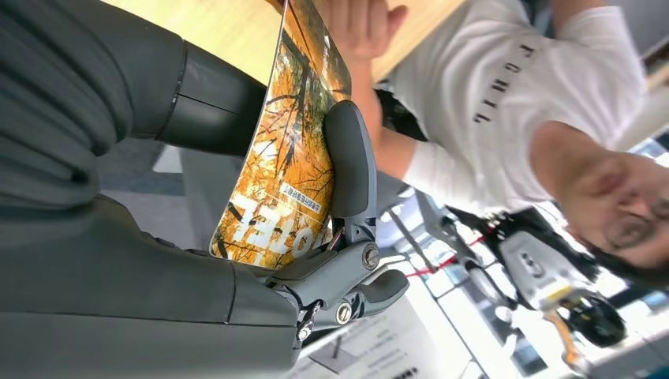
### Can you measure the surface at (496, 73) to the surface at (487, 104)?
6.3 cm

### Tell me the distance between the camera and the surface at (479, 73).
70.2 cm

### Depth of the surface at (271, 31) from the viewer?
43.5 cm

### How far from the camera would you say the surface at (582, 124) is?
63.1 cm

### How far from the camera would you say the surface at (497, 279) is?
171.2 cm

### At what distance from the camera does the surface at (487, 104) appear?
69.9 cm

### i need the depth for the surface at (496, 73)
69.0 cm

